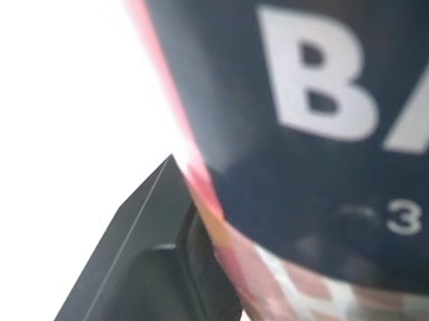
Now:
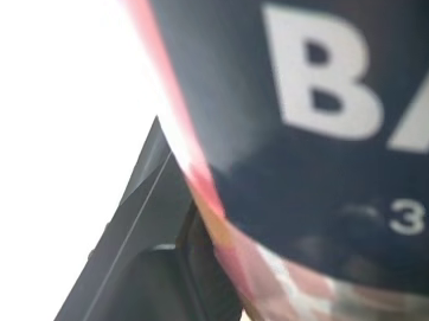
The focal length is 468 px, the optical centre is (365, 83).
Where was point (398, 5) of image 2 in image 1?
moved
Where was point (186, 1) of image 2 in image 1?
moved
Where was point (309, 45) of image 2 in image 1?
moved
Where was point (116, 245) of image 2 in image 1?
on the gripper
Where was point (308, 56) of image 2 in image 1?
moved
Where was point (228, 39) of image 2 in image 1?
moved
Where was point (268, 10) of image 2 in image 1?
moved
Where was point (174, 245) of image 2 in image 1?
on the gripper
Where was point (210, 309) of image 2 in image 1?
on the gripper
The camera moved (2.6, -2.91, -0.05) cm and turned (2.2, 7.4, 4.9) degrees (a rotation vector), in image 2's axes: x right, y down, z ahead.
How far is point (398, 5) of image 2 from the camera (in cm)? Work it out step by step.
In image 1: it moved, so can't triangulate
Estimated depth ≈ 3.5 cm
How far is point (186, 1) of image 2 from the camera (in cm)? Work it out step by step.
In image 1: it moved, so can't triangulate
Estimated depth ≈ 4.1 cm
